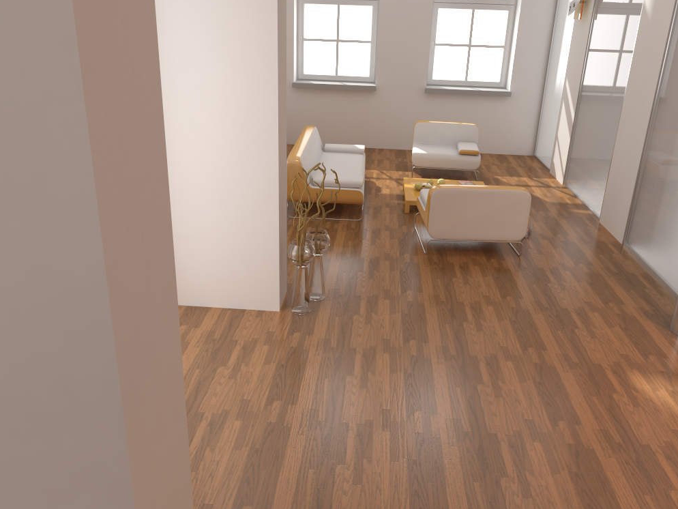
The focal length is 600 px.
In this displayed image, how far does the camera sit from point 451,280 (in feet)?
16.8

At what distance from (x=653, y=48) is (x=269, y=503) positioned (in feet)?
17.3

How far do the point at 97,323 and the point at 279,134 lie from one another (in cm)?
264

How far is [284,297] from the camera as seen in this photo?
4.69 metres

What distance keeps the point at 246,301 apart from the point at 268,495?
1.89 meters

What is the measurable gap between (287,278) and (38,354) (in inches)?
135

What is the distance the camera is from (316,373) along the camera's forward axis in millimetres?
3746

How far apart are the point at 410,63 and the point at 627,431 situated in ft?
24.0

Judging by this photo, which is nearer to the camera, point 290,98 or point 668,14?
point 668,14

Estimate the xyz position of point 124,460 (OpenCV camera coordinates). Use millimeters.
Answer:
(-629, 603, 1777)

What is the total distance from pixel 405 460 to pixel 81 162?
224 cm

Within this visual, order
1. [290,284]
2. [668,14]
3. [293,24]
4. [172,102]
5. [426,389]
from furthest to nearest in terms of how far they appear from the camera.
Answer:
[293,24], [668,14], [290,284], [172,102], [426,389]

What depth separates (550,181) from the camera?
8292 mm

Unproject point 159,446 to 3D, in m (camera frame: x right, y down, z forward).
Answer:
(-0.60, 0.64, 2.03)

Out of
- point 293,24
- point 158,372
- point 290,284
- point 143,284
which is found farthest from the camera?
point 293,24

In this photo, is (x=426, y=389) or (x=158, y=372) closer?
(x=158, y=372)

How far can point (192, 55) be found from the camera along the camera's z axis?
3862mm

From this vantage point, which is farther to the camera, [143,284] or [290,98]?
[290,98]

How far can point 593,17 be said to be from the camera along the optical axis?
288 inches

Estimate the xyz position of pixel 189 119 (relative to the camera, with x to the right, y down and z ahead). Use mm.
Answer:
(-993, -898, 4017)

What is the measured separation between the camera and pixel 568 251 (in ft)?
19.2

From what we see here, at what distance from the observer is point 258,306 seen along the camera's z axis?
4.49m

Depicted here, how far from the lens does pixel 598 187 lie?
6.86 metres
